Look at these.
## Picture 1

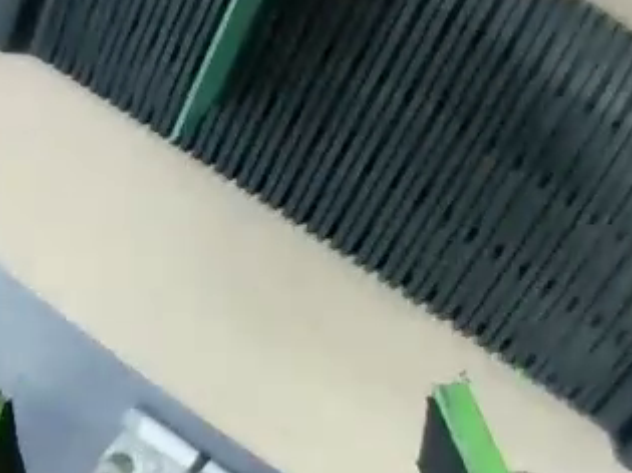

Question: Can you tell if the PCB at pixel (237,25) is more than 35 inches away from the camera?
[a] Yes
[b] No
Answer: [b]

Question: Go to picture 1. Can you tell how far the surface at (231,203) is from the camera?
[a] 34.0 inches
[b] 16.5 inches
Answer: [b]

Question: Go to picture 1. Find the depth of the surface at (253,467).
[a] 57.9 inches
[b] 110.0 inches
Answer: [a]

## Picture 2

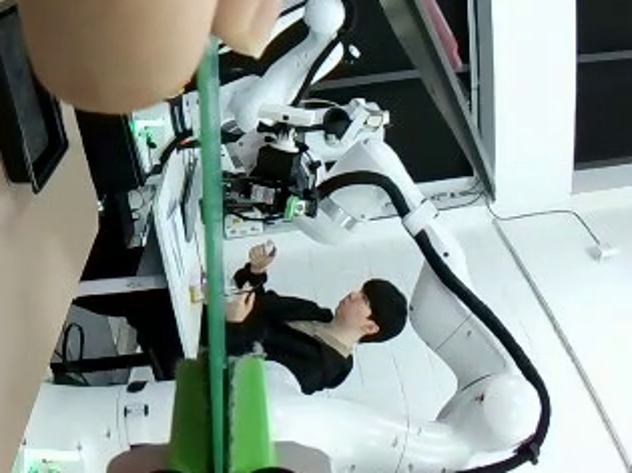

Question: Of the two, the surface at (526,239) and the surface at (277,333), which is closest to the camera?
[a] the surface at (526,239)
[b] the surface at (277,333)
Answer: [b]

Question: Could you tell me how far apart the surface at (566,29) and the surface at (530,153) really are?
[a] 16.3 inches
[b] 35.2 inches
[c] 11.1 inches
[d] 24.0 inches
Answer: [b]

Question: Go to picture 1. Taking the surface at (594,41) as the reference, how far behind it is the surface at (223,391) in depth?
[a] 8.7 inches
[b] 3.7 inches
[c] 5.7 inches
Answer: [c]

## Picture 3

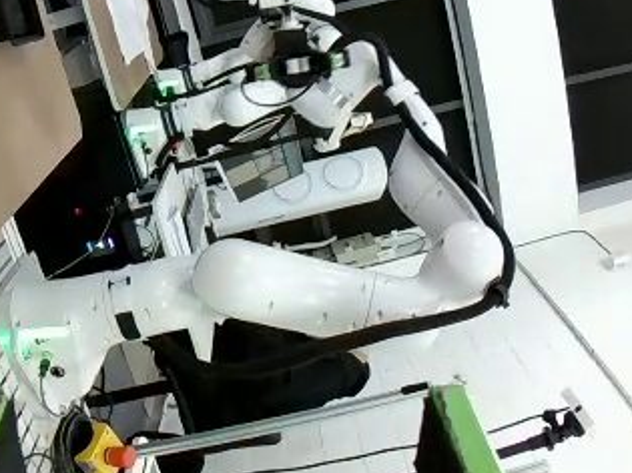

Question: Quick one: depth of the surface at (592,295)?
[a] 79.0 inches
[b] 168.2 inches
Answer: [b]

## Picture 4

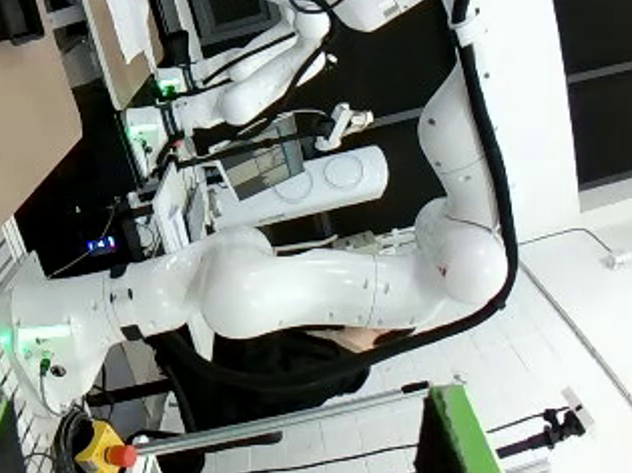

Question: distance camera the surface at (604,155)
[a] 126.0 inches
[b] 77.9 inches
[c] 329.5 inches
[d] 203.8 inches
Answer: [d]

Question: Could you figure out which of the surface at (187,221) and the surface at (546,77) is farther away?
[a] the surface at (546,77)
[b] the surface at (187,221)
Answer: [a]

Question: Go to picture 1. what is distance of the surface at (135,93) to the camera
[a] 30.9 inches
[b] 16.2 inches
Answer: [b]

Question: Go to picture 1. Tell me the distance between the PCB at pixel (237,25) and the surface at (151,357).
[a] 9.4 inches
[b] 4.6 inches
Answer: [a]

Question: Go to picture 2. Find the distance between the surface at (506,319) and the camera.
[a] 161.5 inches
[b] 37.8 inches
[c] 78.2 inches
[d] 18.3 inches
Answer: [a]

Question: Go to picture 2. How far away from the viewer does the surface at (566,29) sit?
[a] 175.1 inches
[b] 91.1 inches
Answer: [a]

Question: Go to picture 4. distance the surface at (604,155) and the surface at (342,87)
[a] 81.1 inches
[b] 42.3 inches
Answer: [a]

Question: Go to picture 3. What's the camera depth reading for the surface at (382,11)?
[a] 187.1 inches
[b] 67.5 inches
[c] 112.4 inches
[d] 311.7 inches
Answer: [a]

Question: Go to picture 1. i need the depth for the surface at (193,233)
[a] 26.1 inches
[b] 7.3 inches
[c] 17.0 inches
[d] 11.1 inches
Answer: [c]

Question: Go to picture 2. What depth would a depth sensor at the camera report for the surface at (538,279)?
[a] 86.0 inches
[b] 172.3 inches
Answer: [b]

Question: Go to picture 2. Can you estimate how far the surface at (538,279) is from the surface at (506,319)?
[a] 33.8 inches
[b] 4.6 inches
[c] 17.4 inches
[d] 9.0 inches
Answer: [c]

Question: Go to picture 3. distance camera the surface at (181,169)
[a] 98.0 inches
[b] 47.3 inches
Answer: [a]

